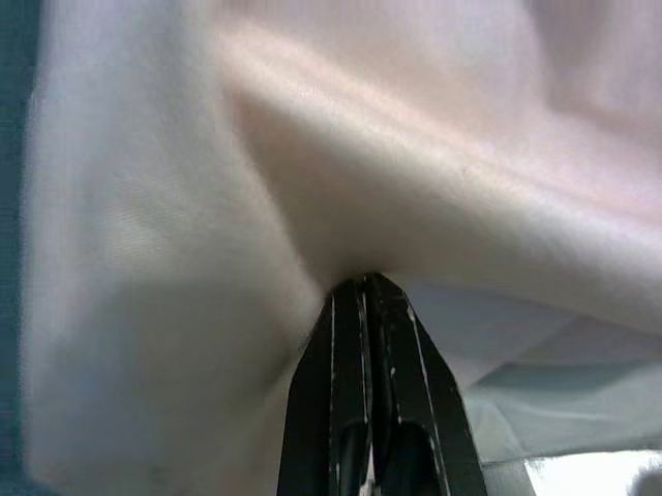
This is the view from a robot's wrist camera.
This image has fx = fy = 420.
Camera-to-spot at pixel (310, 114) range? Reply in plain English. As far as I can tell, the spot at pixel (310, 114) is 6.9 centimetres from the camera.
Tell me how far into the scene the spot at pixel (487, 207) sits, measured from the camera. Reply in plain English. The depth of the spot at pixel (487, 207) is 7.4 centimetres.
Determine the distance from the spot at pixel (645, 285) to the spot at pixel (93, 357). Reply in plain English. Measured in 3D, the distance from the spot at pixel (645, 285) to the spot at pixel (93, 357) is 10.7 centimetres.
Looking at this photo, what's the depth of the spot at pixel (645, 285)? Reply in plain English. The depth of the spot at pixel (645, 285) is 7.7 centimetres.
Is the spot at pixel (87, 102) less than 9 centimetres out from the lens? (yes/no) Yes.
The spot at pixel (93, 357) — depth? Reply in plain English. In this image, the depth of the spot at pixel (93, 357) is roughly 8.1 centimetres.
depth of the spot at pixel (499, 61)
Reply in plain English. The z-distance from the camera to the spot at pixel (499, 61) is 8.6 centimetres.
